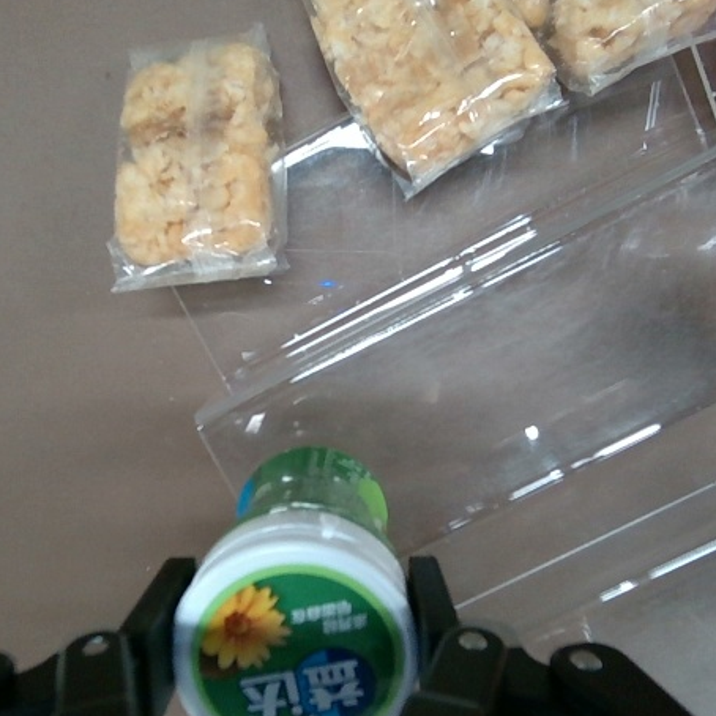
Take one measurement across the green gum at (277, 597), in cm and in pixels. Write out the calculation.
Actual span ≈ 4.6 cm
Edge pixels: (182, 597), (407, 597)
Span in pixels = 407 − 182 = 225 px
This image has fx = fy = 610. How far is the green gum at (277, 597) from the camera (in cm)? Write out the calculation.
Distance = focal length × actual span / span in pixels = 610 × 4.6 / 225 = 12.5 cm
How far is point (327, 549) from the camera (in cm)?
12.3
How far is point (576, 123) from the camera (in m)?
0.27
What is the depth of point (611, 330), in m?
0.27
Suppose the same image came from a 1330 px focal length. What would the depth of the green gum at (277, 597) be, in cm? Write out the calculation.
Distance = focal length × actual span / span in pixels = 1330 × 4.6 / 225 = 27.2 cm
